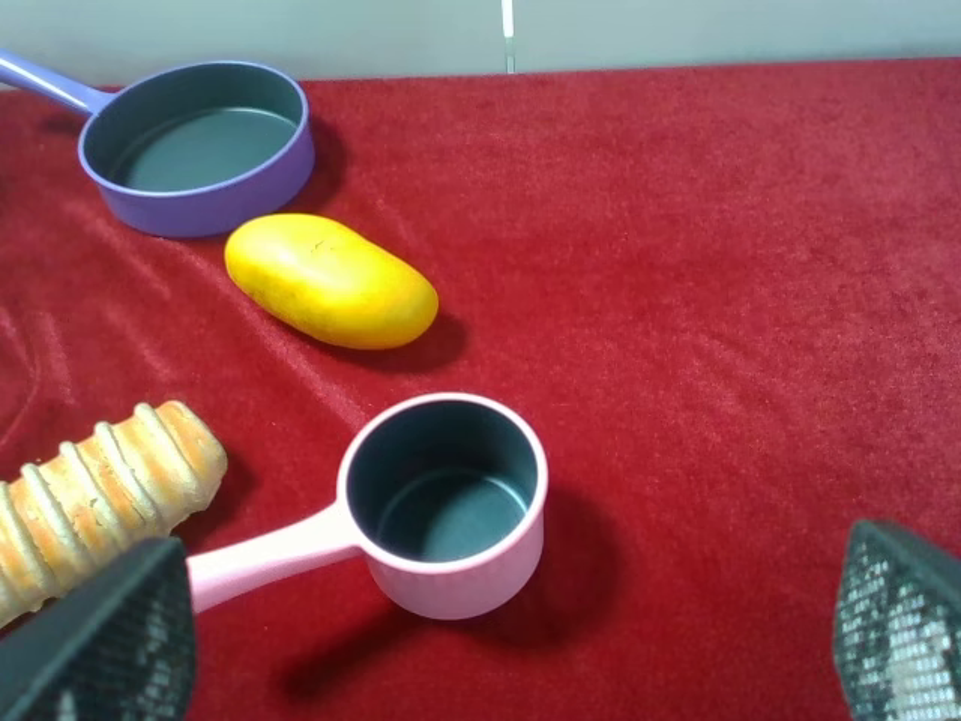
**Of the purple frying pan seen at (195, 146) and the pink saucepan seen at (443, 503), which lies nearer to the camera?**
The pink saucepan.

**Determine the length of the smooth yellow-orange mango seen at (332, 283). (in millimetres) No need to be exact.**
Approx. 114 millimeters.

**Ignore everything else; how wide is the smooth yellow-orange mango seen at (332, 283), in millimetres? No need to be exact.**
Approx. 60 millimeters.

